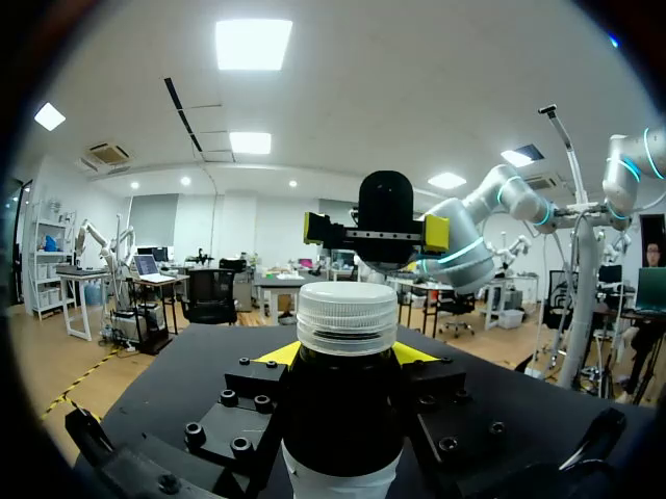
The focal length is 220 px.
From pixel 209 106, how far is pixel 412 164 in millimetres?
2558

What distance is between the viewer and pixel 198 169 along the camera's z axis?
2386 mm

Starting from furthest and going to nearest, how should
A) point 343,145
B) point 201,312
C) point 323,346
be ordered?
point 343,145 > point 201,312 > point 323,346

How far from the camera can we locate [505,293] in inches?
119.73

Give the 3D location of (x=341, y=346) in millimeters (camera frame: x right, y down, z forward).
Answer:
(1, 36, 82)

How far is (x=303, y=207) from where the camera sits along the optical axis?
392.8 centimetres

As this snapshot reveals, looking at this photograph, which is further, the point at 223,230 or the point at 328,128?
the point at 223,230

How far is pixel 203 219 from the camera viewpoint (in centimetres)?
321.8

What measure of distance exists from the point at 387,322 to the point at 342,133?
240.1 cm

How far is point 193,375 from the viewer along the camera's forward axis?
292 millimetres

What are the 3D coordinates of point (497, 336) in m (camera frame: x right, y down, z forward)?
(2.233, 1.129, 2.395)

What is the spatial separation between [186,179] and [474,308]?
4619 millimetres

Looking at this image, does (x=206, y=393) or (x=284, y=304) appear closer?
(x=206, y=393)

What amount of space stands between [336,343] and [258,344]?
482 millimetres

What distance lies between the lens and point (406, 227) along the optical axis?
0.888 feet

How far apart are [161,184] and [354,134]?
3.034 m

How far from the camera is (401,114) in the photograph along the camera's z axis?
1.711 metres

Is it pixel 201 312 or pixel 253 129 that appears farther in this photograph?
pixel 253 129

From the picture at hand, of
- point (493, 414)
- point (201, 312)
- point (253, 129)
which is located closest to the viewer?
point (493, 414)

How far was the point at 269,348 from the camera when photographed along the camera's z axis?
46.7cm

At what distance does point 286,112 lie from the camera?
5.469 feet

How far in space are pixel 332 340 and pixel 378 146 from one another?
2.650 meters

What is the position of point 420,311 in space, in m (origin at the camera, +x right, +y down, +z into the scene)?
(1.478, 1.002, 3.778)
